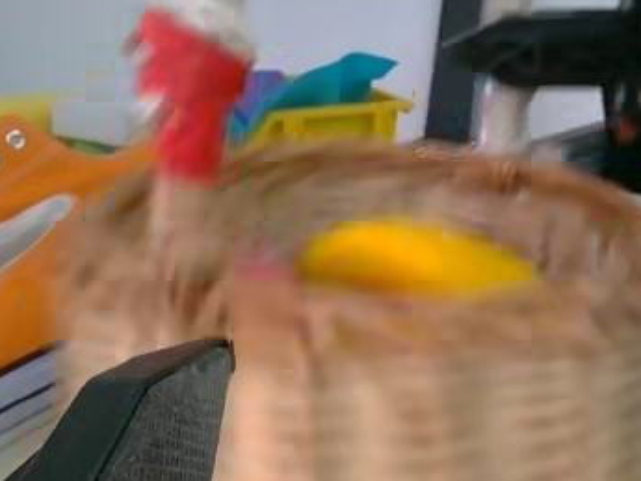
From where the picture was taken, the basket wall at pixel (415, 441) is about 172 millimetres away.
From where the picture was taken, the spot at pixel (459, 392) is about 170 millimetres away.
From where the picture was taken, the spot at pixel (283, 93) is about 669 millimetres away.
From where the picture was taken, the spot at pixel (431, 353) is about 165 millimetres away.
